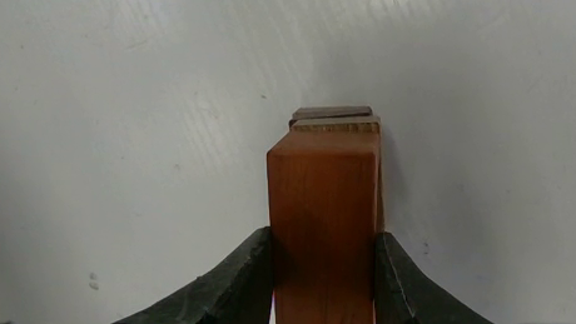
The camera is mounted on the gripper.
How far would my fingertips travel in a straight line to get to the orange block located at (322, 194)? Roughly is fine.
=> 2cm
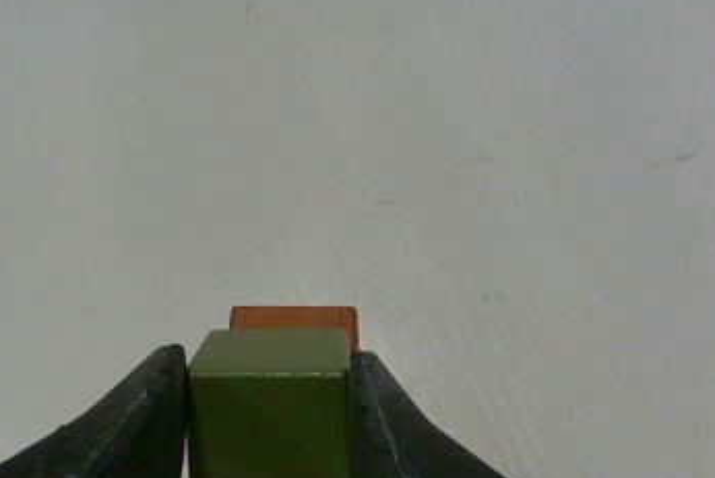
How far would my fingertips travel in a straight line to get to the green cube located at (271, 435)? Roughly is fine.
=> 1cm
